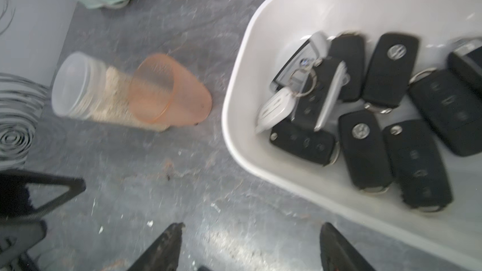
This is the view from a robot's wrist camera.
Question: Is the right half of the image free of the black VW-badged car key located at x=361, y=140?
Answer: no

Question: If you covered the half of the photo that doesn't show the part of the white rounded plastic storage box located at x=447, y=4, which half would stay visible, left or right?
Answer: right

